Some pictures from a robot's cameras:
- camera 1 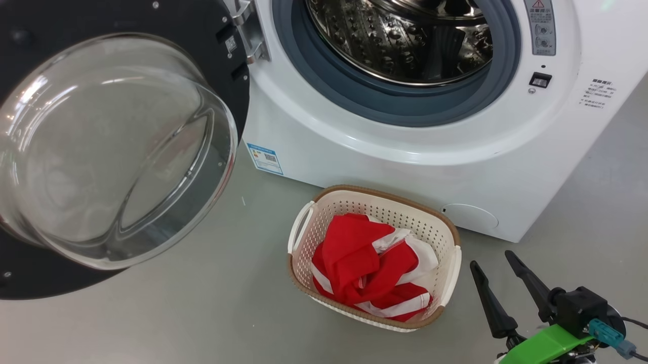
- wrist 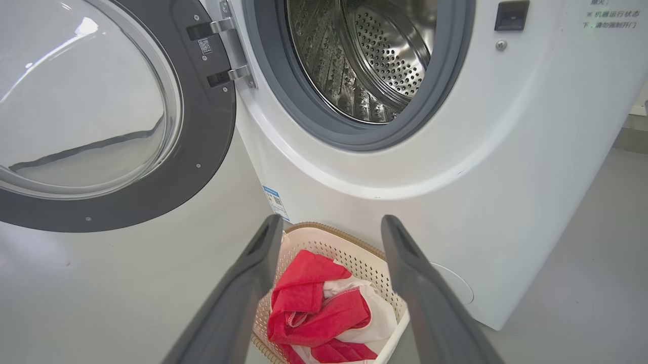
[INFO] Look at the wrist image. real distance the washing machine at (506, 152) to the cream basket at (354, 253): 31.2 centimeters.
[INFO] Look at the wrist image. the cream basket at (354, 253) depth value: 48.8 centimeters.
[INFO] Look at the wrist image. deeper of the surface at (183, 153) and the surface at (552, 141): The surface at (183, 153).
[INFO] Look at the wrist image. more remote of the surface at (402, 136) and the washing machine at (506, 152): The surface at (402, 136).
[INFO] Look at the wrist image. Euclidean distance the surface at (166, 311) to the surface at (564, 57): 79.1 centimeters.
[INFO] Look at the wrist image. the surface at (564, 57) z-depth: 18.0 centimeters.
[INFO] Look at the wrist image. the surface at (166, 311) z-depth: 59.0 centimeters.
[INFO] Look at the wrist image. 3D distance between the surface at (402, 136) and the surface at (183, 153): 38.6 centimeters.
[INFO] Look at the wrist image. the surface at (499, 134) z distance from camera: 24.4 centimeters.
